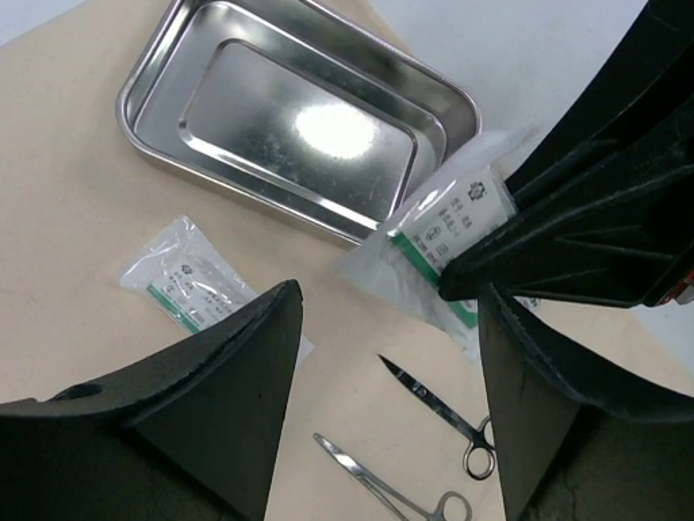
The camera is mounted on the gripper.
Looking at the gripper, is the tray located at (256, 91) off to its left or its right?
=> Left
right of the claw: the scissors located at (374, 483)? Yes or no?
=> No
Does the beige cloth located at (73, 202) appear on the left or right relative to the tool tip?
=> Left
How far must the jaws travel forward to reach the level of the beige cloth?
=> Around 0.139 m
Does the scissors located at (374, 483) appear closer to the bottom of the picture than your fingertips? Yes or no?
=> Yes
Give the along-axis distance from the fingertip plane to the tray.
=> Around 0.251 m
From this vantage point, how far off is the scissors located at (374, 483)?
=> Around 0.379 m
